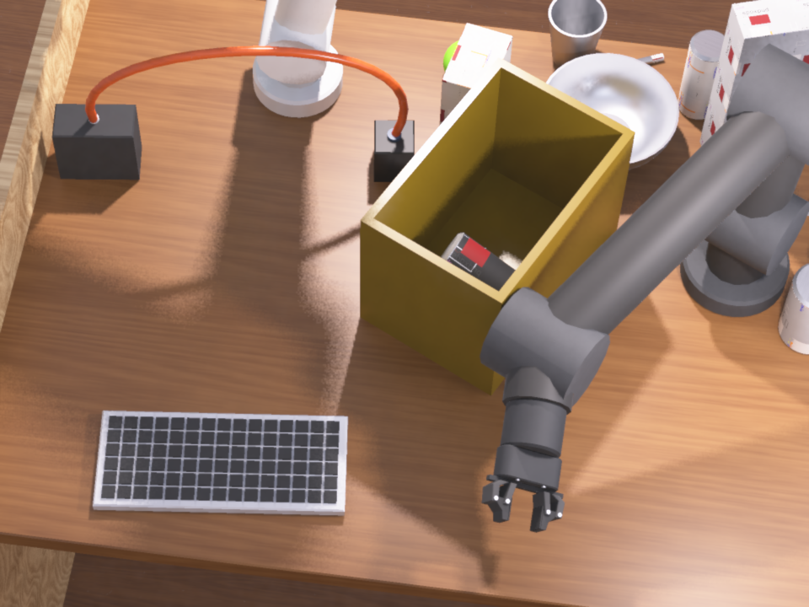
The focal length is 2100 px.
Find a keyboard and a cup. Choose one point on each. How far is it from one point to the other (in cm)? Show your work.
Keyboard: at (222, 463), depth ≈ 253.4 cm
Cup: at (575, 28), depth ≈ 288.7 cm
Gap in the image plane ≈ 73.2 cm
Depth gap = 288.7 − 253.4 = 35.3 cm
Total distance = √(gap in the image plane² + depth gap²) = √(73.2² + 35.3²) = 81.3 cm
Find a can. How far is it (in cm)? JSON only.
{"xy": [699, 73], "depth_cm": 275.6}
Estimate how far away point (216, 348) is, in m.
2.64
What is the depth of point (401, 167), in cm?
274.6
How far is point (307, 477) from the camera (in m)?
2.53
